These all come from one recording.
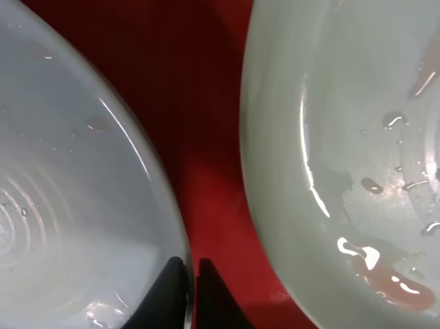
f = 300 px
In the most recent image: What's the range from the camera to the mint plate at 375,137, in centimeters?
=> about 8.2 cm
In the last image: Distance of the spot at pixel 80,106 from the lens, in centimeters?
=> about 9.3 cm
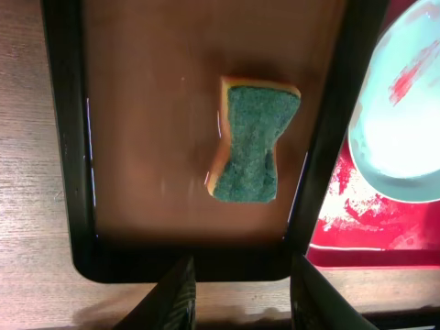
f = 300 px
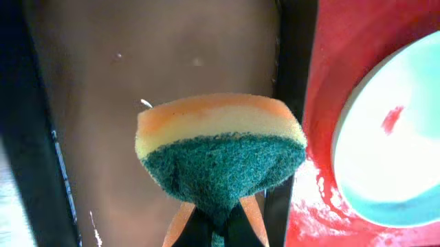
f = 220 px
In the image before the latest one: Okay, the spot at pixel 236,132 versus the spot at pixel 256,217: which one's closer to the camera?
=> the spot at pixel 236,132
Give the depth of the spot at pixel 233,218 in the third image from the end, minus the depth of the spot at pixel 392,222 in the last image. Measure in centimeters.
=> -12.8 cm
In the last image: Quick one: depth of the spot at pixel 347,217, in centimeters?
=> about 23.3 cm
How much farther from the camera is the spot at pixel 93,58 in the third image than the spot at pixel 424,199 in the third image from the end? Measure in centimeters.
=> 7.1 cm
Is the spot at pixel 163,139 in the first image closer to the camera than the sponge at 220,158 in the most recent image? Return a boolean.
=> false
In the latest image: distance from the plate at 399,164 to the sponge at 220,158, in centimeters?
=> about 23.0 cm
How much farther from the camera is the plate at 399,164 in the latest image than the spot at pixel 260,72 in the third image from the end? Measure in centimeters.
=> 13.5 cm
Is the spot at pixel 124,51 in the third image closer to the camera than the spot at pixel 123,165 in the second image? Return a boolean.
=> true
